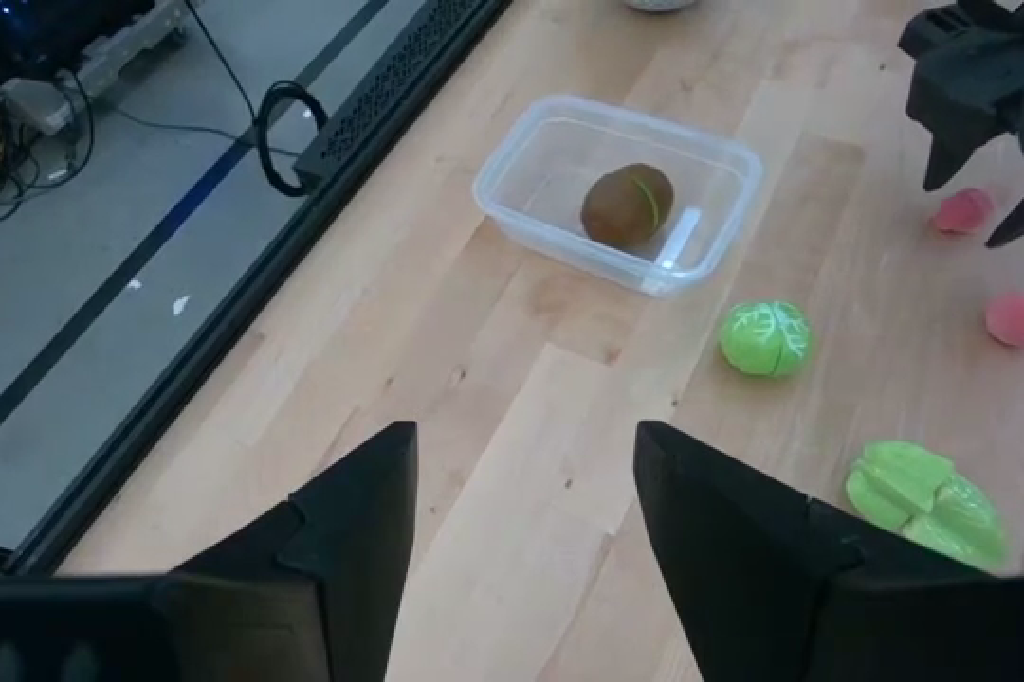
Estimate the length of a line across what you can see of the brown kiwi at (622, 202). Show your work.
Physical size ~ 5.6 cm
Edges: (592, 187), (665, 224)
Size in the image = sqrt((665 - 592)**2 + (224 - 187)**2) = 82 px
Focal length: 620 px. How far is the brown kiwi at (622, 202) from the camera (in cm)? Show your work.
Depth = focal length * physical size / size in the image = 620 * 5.6 / 82 = 42.3 cm
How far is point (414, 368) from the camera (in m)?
0.422
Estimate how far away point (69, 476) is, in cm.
137.1
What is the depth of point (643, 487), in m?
0.102
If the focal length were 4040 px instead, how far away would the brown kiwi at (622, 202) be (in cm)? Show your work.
Depth = focal length * physical size / size in the image = 4040 * 5.6 / 82 = 275.9 cm
